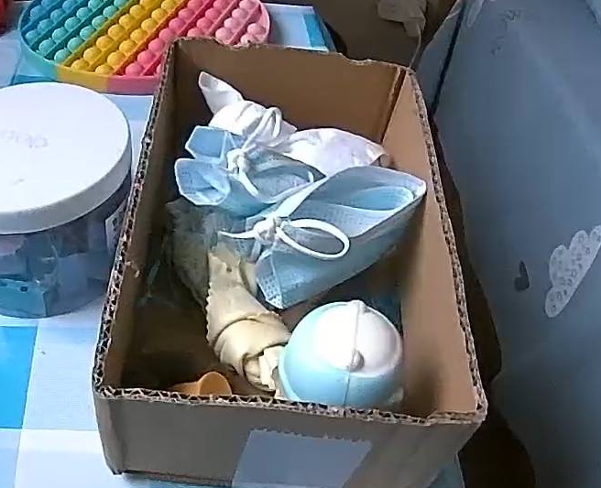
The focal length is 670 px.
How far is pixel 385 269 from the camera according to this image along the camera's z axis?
1.171 feet

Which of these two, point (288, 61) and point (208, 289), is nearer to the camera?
point (208, 289)

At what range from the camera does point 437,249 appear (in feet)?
0.956

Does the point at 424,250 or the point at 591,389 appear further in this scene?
the point at 591,389

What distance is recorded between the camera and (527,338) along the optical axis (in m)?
0.823

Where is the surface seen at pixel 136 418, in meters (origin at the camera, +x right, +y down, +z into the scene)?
(-0.055, 0.059, 0.222)

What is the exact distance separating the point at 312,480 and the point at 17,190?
171 millimetres

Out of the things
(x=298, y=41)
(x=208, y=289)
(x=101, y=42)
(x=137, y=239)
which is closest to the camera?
(x=137, y=239)

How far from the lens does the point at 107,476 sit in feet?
0.850

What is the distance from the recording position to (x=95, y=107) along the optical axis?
0.316 m

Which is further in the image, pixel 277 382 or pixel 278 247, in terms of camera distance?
pixel 278 247

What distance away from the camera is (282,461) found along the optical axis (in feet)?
0.798

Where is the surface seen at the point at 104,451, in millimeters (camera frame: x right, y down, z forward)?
(-74, 78, 243)

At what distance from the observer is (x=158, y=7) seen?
0.531 m

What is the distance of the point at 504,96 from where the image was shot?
94.3cm

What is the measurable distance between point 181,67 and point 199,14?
6.82 inches

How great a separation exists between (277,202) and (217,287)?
0.045 metres

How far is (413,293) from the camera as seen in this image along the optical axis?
0.316 m

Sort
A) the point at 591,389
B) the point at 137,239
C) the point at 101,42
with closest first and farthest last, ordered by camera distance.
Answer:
the point at 137,239 → the point at 101,42 → the point at 591,389

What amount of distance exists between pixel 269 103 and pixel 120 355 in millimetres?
193

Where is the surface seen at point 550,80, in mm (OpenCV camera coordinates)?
(328, -219, 836)

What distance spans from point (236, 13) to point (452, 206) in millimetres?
704

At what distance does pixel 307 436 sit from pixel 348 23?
48.19 inches
